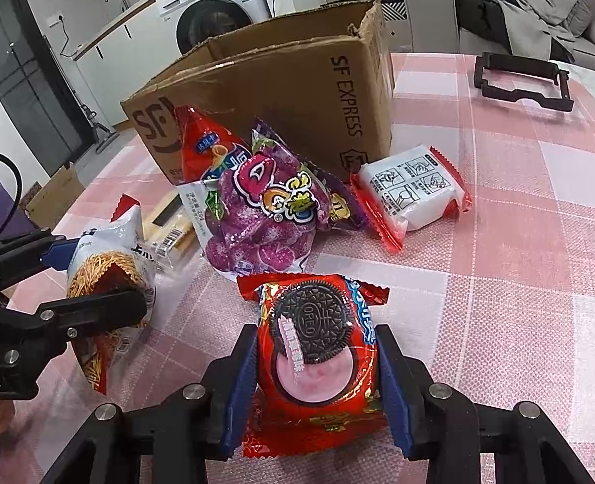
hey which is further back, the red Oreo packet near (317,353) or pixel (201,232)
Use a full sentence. Of the two, the red Oreo packet near (317,353) and pixel (201,232), the farther is pixel (201,232).
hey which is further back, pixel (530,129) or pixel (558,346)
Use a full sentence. Of the two, pixel (530,129) and pixel (558,346), the farther is pixel (530,129).
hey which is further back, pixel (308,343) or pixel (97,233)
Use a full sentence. Of the two, pixel (308,343) and pixel (97,233), the farther is pixel (97,233).
